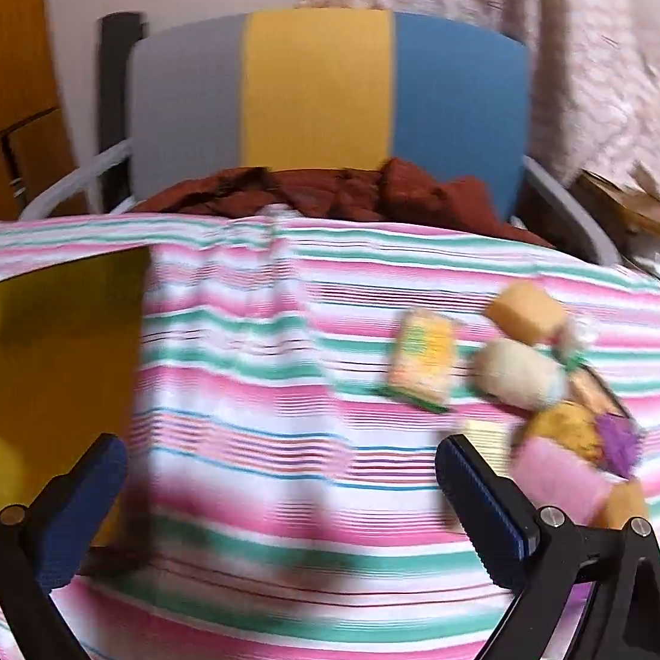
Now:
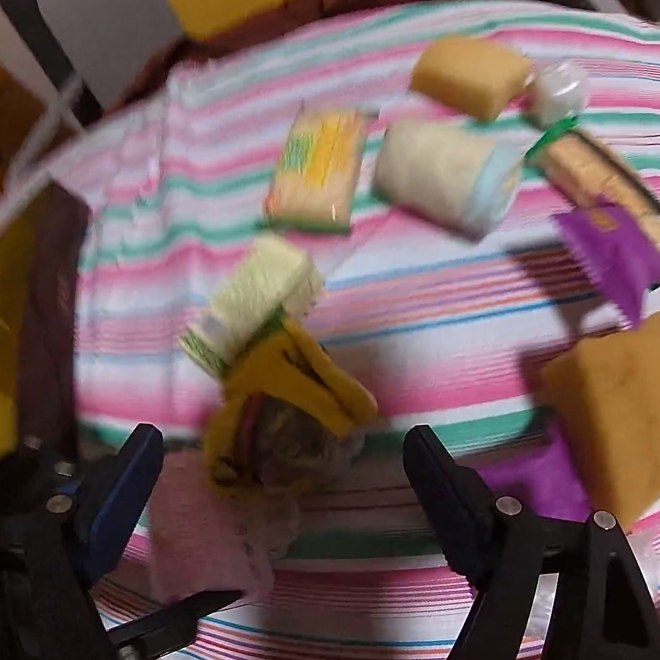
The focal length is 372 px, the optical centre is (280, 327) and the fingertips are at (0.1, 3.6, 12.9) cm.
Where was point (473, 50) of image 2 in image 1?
[537, 298]
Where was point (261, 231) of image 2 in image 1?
[375, 394]
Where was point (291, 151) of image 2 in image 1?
[409, 338]
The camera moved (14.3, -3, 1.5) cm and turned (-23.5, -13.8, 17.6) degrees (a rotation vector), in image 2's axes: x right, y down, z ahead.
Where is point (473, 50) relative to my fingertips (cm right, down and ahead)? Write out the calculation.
Match in image 1: (537, 298)
Lens distortion: too large to triangulate
Depth ≈ 16.9 cm
Right of the camera ≈ 12.8 cm
Down from the camera ≈ -18.3 cm
From the fingertips = (right, down, depth) - fingertips = (12.8, -18.3, 16.9) - (0.1, 3.6, 12.9) = (12.7, -21.9, 4.0) cm
Would closing now pinch that exact spot? no
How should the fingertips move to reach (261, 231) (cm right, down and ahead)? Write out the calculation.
Match in image 1: (375, 394)
Lens distortion: small
Without the rotation = (375, 394) rotated by (23.5, 13.8, -17.6) degrees = (476, 188)
Shift in x = 476 - 261 = 215 px
Pixels from centre = 476 - 280 = 196 px
Depth = (focal length · move right - pixels from centre · move ahead) / shift = (372 · 14.3 - 196 · 1.5) / 215 = (5319.6 - 294) / 215 = 5025.6 / 215 = 23.4 cm
Right of the camera ≈ -1.3 cm
Down from the camera ≈ -6.2 cm
From the fingertips = (right, down, depth) - fingertips = (-1.3, -6.2, 23.4) - (0.1, 3.6, 12.9) = (-1.4, -9.8, 10.5) cm
Would closing now pinch that exact spot? no
